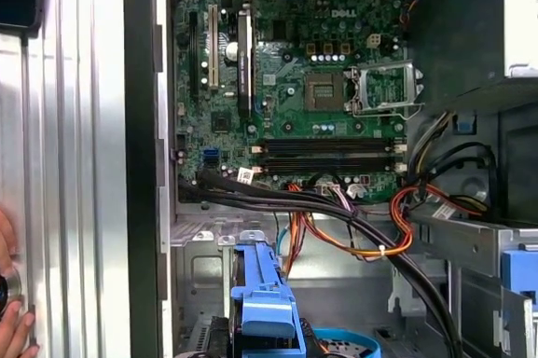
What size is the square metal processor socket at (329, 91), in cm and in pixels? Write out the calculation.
True size: about 3.9 cm
Opposite edges: (305, 93), (343, 91)
Size in pixels = sqrt((343 - 305)^2 + (93 - 91)^2) = 38 px
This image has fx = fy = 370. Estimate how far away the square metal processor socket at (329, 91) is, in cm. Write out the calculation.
Depth = focal length * true size / size in pixels = 370 * 3.9 / 38 = 38.0 cm
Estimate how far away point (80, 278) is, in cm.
41.7
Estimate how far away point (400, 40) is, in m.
0.39
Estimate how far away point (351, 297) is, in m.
0.41
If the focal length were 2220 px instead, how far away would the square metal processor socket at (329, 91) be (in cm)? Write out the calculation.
Depth = focal length * true size / size in pixels = 2220 * 3.9 / 38 = 227.8 cm
